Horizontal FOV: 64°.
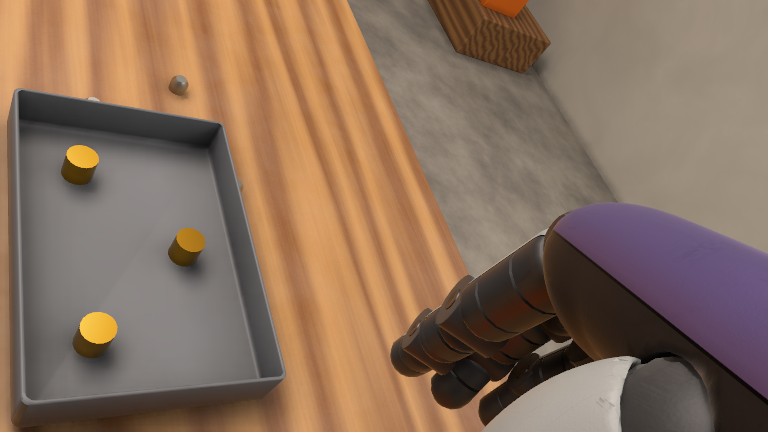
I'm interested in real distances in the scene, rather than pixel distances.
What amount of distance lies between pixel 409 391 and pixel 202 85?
35.3cm

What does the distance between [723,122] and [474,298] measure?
2.758 m

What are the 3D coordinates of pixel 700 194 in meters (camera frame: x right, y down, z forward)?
(1.357, -0.092, 2.657)

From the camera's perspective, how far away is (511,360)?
324 millimetres

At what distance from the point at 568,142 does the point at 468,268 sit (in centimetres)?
134.6

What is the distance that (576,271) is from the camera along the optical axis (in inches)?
6.87

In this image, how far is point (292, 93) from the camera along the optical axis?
26.96 inches

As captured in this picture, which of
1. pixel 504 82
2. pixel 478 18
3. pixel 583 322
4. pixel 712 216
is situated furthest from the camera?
pixel 504 82

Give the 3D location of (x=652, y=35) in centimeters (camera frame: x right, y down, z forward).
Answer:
(124.9, -84.0, 288.4)

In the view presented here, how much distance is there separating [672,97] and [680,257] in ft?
9.731

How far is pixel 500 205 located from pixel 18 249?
6.870ft

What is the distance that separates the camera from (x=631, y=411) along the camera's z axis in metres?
0.118

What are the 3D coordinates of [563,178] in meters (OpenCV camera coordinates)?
(0.810, -0.169, 2.798)

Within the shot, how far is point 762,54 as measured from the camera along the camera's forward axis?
250.2cm

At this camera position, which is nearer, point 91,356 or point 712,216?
point 91,356

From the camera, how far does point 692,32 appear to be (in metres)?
2.735

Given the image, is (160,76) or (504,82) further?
(504,82)

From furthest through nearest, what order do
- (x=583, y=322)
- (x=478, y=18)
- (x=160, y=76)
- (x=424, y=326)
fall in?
(x=478, y=18), (x=160, y=76), (x=424, y=326), (x=583, y=322)

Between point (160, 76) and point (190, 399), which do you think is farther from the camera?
point (160, 76)

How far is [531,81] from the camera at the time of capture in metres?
3.292

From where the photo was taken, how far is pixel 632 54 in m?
2.958

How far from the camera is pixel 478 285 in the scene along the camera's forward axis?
25.8cm

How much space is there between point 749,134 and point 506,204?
1.061m
